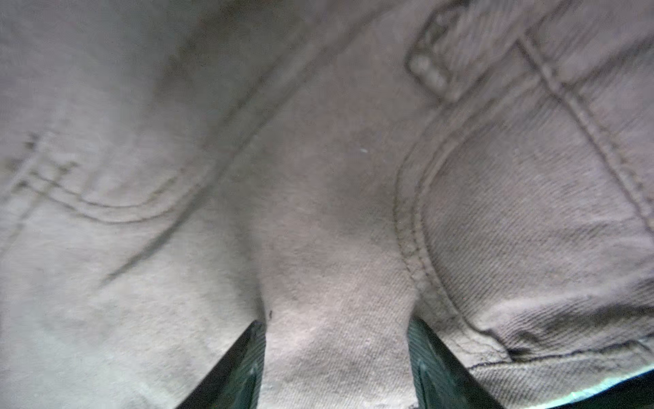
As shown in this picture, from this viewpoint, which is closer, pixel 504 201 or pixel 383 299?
pixel 504 201

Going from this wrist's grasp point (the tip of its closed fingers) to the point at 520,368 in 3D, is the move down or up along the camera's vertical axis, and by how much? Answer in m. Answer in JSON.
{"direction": "down", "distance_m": 0.026}

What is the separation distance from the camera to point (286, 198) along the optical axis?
0.08 metres

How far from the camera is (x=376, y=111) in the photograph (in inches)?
2.68

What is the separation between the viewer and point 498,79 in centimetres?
6.1

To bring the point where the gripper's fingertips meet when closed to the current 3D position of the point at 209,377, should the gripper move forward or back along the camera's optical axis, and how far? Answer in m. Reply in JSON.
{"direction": "back", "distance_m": 0.030}

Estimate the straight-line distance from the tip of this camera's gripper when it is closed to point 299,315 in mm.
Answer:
22

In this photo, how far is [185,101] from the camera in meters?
0.07

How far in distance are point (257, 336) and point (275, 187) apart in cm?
5.3

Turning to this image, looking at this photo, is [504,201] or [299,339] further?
[299,339]

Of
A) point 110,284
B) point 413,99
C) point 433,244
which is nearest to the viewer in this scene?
point 413,99

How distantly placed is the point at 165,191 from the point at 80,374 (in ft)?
0.51

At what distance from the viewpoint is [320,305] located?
0.11 metres

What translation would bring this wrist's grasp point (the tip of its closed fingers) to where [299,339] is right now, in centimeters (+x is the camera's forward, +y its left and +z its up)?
(2.3, 1.7, -1.6)

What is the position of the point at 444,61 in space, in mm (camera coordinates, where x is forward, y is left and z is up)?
(60, -28, 34)

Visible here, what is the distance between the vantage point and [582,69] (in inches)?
2.27

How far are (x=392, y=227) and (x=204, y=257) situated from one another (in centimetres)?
8.0

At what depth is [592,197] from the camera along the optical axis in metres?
0.07

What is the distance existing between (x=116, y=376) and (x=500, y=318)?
220 mm

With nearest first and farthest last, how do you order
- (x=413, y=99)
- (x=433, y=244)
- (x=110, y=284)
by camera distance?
(x=413, y=99), (x=433, y=244), (x=110, y=284)

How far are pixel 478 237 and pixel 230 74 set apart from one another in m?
0.10

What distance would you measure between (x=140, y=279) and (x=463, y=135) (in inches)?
5.67

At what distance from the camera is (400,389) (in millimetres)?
128

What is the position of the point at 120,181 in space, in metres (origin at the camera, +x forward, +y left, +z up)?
(0.085, 0.080, 0.007)

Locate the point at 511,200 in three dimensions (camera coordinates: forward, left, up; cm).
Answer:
(7.5, -5.8, 0.0)

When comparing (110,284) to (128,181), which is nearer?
(128,181)

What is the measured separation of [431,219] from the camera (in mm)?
82
